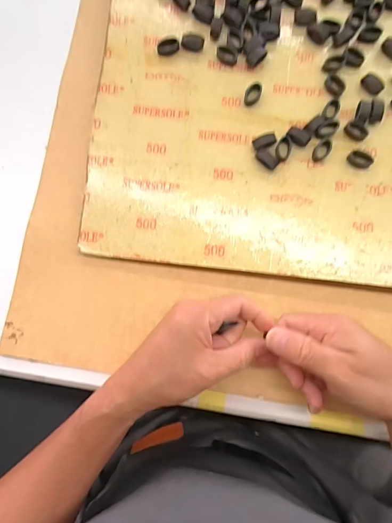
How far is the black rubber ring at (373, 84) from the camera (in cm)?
33.2
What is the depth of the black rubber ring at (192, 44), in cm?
33.9
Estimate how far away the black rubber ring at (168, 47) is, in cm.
33.9
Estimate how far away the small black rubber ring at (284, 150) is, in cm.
32.6
